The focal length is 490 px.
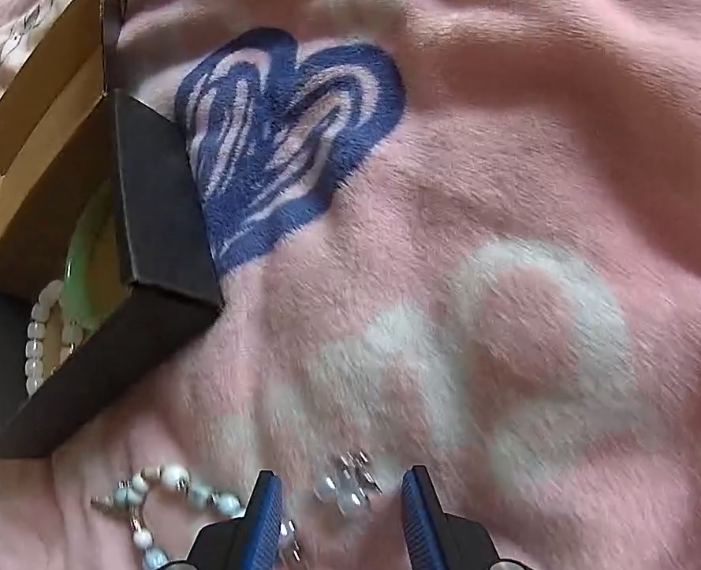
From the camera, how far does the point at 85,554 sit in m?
0.170

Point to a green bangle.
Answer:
(79, 264)

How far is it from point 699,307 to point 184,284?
139 mm

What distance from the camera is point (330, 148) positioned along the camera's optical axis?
15.0cm

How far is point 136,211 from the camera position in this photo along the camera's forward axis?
0.461ft

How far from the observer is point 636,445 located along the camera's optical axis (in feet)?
0.297

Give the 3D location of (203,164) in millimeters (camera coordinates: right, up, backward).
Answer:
(-56, 48, -180)

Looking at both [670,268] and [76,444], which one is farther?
[76,444]

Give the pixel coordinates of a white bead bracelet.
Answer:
(37, 337)

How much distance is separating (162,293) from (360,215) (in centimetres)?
6.1

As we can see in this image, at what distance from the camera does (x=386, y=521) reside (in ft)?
0.384

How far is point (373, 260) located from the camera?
0.132 meters

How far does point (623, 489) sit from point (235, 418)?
0.113 m

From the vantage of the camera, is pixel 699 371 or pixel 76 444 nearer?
pixel 699 371

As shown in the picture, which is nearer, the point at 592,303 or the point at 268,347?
the point at 592,303

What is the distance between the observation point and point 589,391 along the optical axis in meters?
0.098

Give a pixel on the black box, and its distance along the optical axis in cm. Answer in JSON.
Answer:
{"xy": [140, 267], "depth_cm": 12.8}

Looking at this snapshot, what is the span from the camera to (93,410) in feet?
0.581

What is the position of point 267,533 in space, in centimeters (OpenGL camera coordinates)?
(-1.8, -5.2, -9.3)

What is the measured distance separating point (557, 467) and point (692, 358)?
0.133ft
